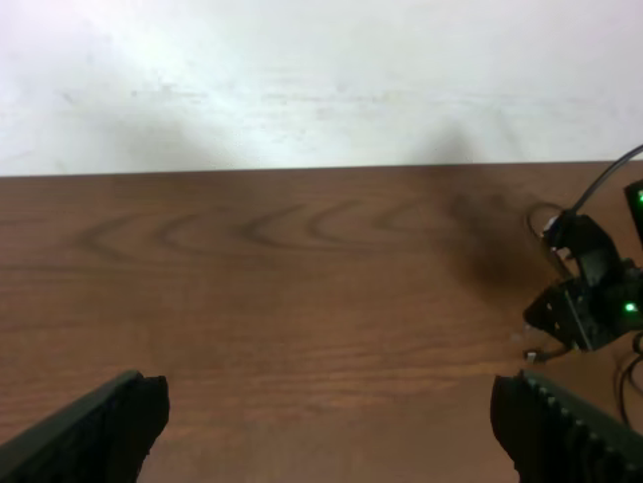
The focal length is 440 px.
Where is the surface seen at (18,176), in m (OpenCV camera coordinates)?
(-0.390, -0.084, 0.566)

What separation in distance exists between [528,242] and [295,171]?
1.304 ft

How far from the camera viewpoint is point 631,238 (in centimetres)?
76.9

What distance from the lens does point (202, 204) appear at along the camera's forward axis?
0.605 metres

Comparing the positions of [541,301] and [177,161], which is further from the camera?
[177,161]

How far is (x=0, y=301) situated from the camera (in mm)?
489

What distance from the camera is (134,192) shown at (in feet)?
1.940

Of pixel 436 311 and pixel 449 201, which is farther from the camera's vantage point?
pixel 449 201

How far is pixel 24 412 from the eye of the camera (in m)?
0.443

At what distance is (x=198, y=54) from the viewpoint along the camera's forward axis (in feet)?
1.518

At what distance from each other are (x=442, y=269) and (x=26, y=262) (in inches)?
21.33

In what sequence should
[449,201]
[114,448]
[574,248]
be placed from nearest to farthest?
[114,448], [574,248], [449,201]

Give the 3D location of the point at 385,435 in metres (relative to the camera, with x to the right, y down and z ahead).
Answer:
(0.075, 0.228, 0.509)

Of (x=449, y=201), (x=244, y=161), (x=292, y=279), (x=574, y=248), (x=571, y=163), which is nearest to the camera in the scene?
(x=574, y=248)

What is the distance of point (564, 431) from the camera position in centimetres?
7.4

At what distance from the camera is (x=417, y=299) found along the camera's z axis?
0.607 metres

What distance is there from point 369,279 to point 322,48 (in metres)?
0.301

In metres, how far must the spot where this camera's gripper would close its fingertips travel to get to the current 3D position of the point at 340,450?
0.445

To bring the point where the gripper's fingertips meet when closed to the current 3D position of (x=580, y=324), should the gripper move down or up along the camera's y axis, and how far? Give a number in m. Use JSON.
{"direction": "down", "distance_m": 0.045}

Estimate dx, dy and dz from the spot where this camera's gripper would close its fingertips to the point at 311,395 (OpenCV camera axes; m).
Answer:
(-0.013, 0.147, 0.418)

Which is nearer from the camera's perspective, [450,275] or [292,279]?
[292,279]

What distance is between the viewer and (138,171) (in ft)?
1.984

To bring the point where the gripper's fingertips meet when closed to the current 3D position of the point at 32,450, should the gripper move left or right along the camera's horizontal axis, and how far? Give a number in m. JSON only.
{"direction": "left", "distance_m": 0.042}

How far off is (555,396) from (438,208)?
64.2 cm

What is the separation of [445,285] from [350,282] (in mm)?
145

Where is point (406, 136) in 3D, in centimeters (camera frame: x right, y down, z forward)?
(13.0, -16.0, 66.0)

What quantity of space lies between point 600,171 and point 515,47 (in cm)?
43.7
